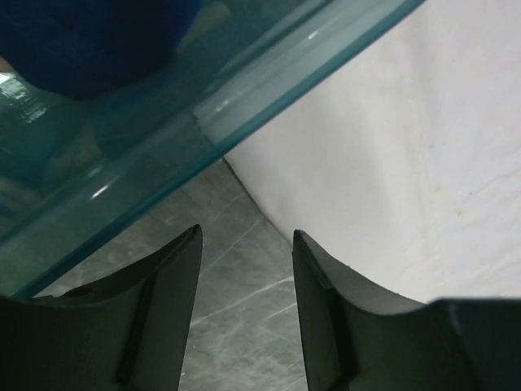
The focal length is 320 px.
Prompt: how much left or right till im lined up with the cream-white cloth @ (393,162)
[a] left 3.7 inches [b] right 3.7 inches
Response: b

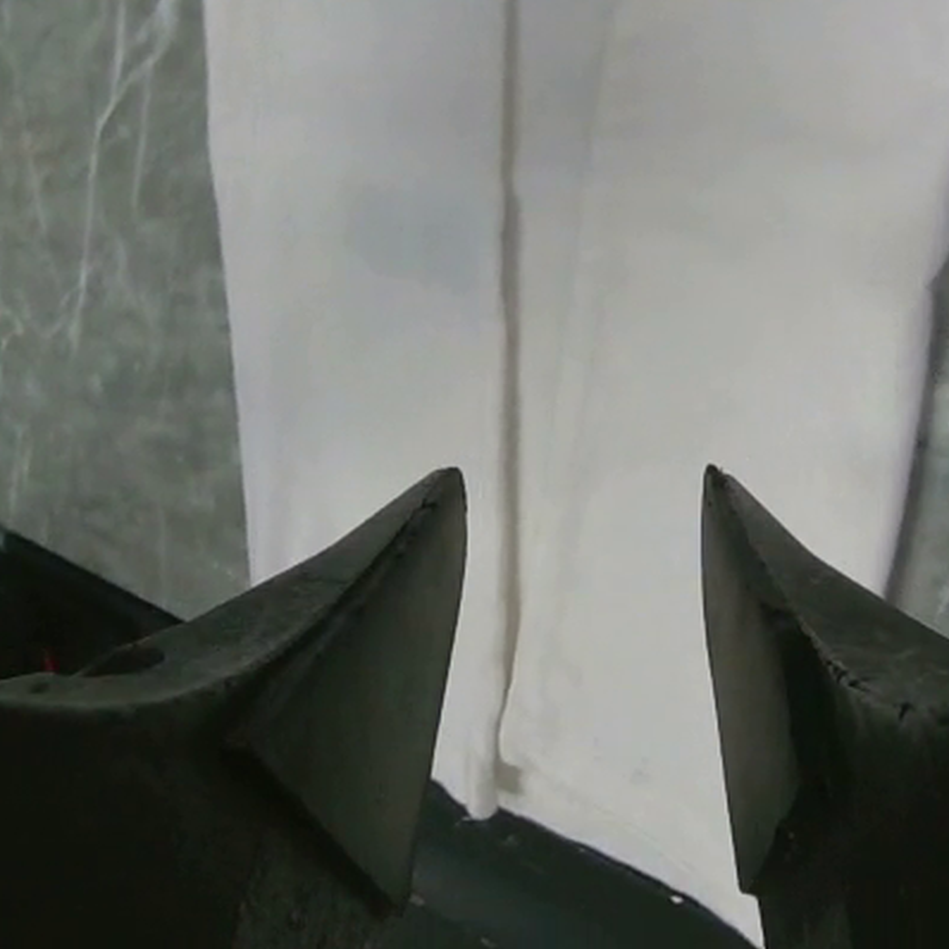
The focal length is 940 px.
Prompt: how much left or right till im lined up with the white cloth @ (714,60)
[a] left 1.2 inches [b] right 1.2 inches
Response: b

